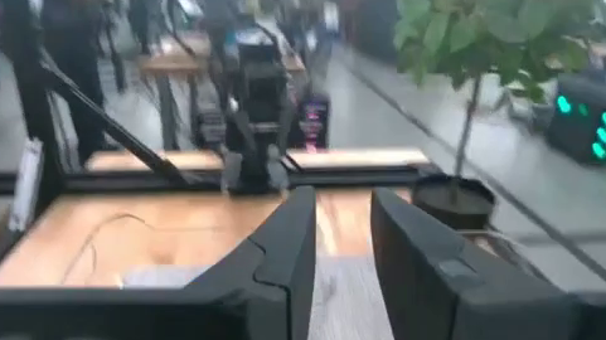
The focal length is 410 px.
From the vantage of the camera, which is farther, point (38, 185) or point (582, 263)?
point (582, 263)

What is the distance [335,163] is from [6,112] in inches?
171.41

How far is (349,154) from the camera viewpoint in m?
0.95

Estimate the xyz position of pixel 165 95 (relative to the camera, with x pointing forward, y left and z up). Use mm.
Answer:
(2102, 728, 398)

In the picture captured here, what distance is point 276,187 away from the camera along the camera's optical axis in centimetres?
77.0

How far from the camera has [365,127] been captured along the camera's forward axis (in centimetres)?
349.8

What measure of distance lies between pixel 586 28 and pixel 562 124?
11.833 feet

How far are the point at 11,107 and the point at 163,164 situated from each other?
4405 millimetres

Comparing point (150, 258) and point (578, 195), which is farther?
point (578, 195)

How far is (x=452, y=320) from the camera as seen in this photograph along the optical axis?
6.4cm

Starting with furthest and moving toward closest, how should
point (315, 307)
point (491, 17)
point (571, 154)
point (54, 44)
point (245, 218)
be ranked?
point (571, 154) > point (54, 44) > point (245, 218) > point (315, 307) > point (491, 17)

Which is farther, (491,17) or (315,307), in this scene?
(315,307)

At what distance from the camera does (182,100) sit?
226.9cm

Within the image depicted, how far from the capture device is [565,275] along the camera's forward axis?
1.98m

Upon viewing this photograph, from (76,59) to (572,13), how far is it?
2224 millimetres

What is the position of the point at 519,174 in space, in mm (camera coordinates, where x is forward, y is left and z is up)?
(3069, -1656, -31)

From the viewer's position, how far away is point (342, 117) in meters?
3.75

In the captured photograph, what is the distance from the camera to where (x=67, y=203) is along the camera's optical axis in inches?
28.43

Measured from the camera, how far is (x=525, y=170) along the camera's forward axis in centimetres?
312.7

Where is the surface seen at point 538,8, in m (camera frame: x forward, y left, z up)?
(0.376, -0.226, 0.156)

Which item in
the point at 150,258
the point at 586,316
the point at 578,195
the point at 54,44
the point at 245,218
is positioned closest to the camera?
the point at 586,316

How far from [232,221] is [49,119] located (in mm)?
368

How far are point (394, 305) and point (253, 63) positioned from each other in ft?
1.81
